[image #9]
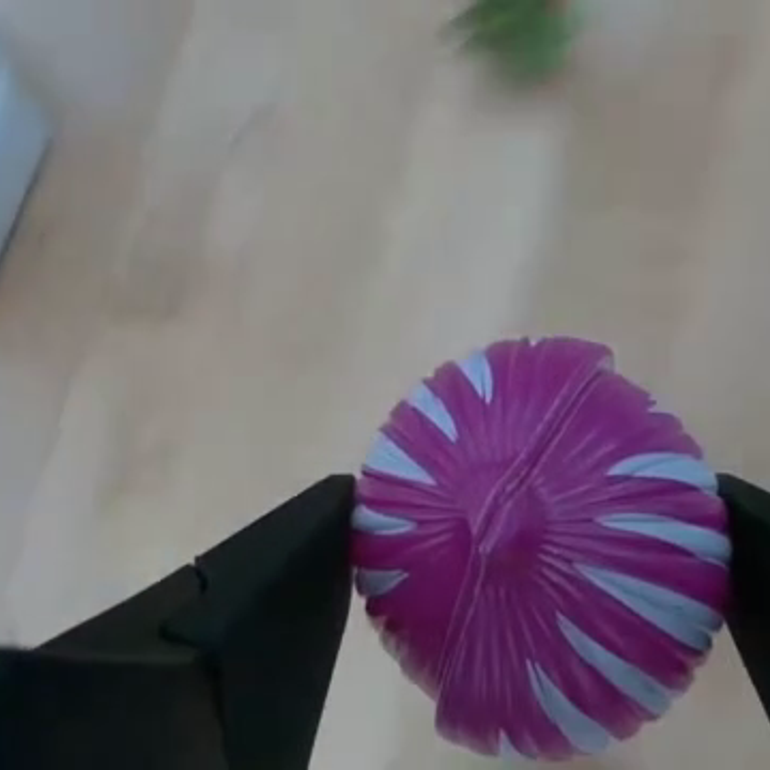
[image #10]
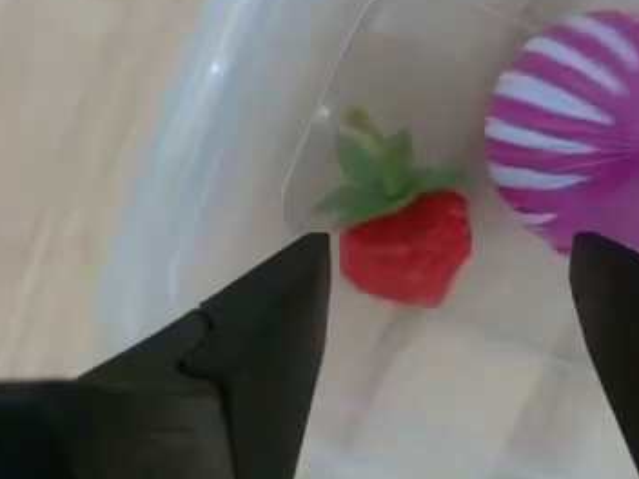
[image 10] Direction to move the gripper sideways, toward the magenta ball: right.
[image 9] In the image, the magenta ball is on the right.
